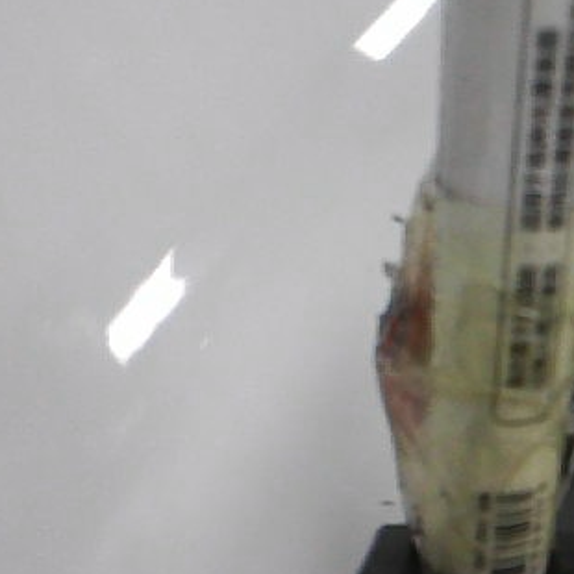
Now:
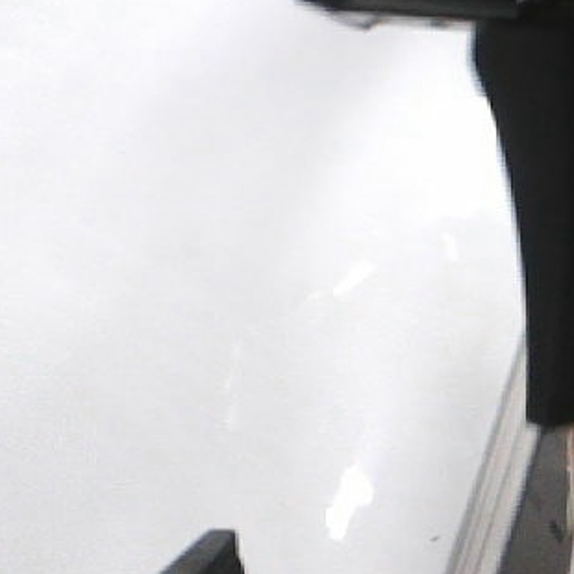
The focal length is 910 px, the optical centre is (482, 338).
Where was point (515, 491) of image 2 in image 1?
hidden
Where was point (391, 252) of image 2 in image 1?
hidden
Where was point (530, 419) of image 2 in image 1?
moved
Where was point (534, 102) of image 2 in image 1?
moved
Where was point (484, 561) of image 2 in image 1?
hidden
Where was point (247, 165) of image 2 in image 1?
out of view
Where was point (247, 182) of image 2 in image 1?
out of view
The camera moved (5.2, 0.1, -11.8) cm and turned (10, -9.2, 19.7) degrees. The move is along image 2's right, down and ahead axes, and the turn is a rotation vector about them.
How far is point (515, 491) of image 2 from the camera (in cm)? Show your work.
Match in image 1: hidden, so can't triangulate
Depth by eye ≈ 33.8 cm
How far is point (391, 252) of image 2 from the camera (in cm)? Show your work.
Match in image 1: hidden, so can't triangulate
Depth by eye ≈ 36.5 cm
